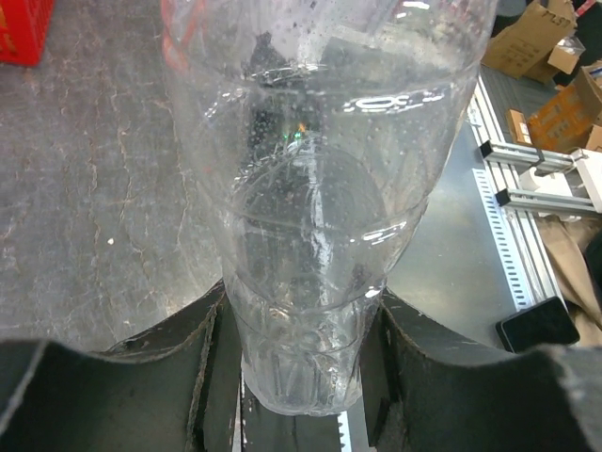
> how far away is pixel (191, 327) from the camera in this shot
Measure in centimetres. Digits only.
8.7
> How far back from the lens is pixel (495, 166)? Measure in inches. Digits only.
29.9
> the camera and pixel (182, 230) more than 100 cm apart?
no
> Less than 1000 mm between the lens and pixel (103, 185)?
yes
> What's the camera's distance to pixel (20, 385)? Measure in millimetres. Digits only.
32
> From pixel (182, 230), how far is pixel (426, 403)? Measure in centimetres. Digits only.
44.6
